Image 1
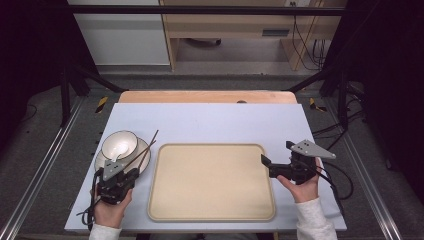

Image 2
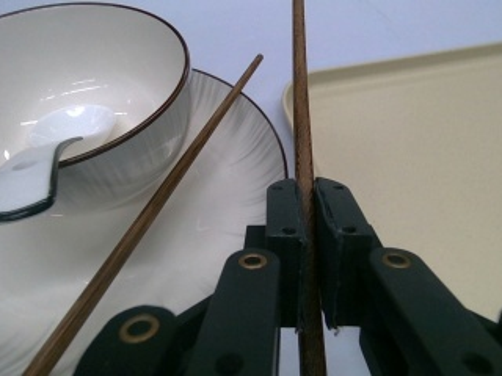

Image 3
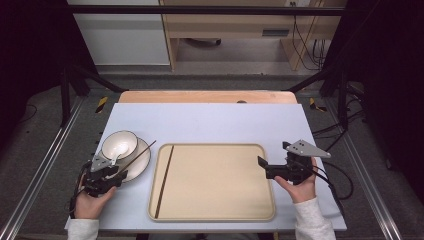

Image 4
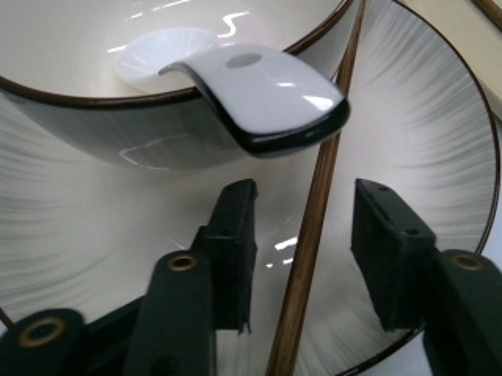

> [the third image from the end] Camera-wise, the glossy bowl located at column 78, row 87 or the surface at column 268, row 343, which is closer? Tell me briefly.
The surface at column 268, row 343 is closest.
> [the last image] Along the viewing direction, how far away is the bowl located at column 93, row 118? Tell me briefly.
That's 75 mm.
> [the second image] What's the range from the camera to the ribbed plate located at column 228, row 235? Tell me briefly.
The ribbed plate located at column 228, row 235 sits about 174 mm away.
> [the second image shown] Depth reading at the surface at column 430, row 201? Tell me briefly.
Somewhere near 191 mm.
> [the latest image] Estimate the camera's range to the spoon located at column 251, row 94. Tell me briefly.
50 mm or so.
